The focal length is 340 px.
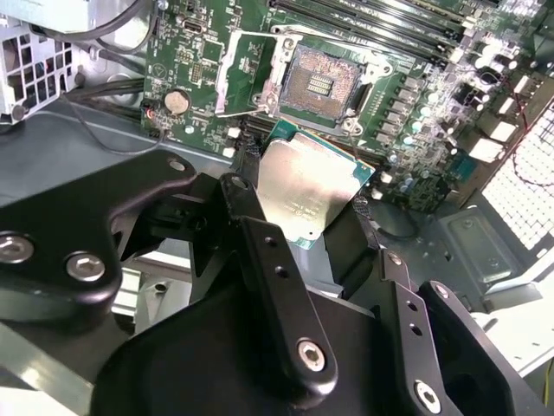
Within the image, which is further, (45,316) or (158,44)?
(158,44)

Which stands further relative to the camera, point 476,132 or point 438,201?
point 438,201

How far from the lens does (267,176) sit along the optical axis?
0.142m

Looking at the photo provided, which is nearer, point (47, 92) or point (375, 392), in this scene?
point (375, 392)

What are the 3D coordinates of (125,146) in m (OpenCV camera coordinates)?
(-0.131, -0.052, 0.297)

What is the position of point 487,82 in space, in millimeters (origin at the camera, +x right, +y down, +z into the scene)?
(172, -100, 275)

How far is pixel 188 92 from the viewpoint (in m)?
0.295

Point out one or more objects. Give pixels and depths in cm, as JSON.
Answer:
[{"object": "cpu cover", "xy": [247, 73], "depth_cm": 28.4}]

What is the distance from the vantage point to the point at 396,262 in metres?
0.121

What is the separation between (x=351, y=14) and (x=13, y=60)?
0.235m

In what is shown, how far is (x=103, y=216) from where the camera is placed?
74 mm

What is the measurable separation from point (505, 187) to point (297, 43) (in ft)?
0.672

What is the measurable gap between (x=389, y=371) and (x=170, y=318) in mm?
48

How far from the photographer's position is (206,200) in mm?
108

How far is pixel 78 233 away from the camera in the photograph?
0.067 m

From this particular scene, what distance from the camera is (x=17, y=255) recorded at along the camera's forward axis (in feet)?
0.189

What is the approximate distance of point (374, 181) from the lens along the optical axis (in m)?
0.327

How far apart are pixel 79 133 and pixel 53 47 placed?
67 millimetres
